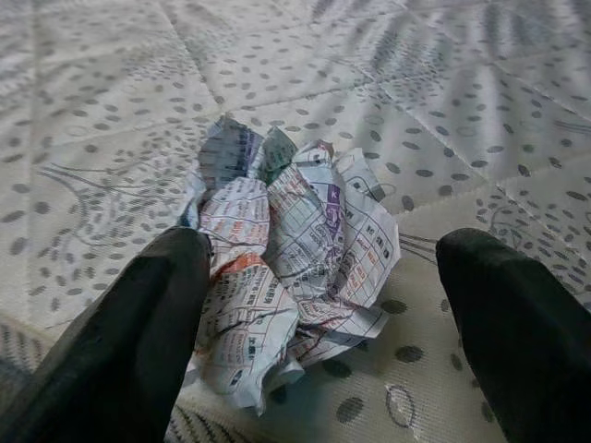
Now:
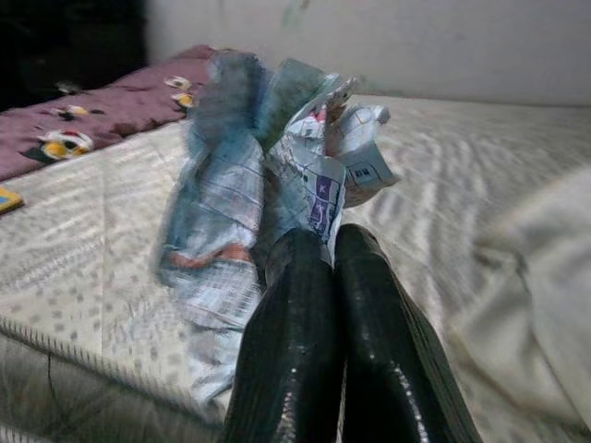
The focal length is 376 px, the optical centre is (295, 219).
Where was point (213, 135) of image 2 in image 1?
moved
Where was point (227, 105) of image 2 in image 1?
moved
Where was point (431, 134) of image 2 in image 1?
out of view
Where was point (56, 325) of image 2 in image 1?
out of view
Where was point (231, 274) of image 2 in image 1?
moved
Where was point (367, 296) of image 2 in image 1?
on the gripper
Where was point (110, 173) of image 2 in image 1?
out of view
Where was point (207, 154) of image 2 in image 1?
moved
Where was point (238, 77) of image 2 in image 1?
moved
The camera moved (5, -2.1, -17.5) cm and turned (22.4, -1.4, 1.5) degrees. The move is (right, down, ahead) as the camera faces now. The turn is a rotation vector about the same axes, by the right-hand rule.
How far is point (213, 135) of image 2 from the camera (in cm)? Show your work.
Same point in image 1: it moved, so can't triangulate
Estimated depth ≈ 13.2 cm
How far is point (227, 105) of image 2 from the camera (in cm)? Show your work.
Same point in image 1: it moved, so can't triangulate
Estimated depth ≈ 12.9 cm
